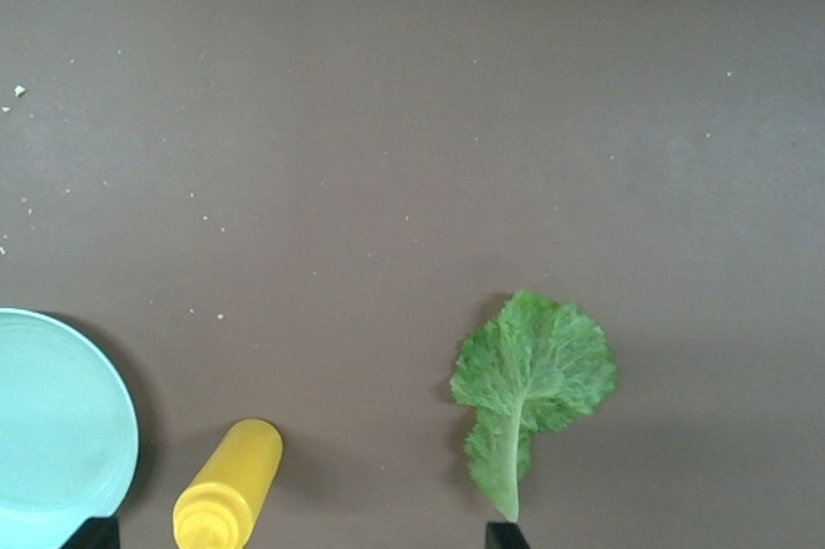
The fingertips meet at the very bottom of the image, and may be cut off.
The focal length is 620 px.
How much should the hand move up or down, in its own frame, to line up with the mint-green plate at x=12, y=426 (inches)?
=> down by 2.9 in
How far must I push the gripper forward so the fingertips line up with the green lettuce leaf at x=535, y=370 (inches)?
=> 12.0 in
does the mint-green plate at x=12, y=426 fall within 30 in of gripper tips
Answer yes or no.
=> yes
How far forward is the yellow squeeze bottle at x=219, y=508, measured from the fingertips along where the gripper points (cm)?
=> 18.3 cm
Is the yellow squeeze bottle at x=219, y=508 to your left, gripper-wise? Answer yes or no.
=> yes
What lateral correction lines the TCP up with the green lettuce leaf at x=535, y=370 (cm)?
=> right by 15.5 cm
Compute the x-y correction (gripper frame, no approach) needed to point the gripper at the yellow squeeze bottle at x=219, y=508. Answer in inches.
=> left by 2.4 in / down by 3.0 in
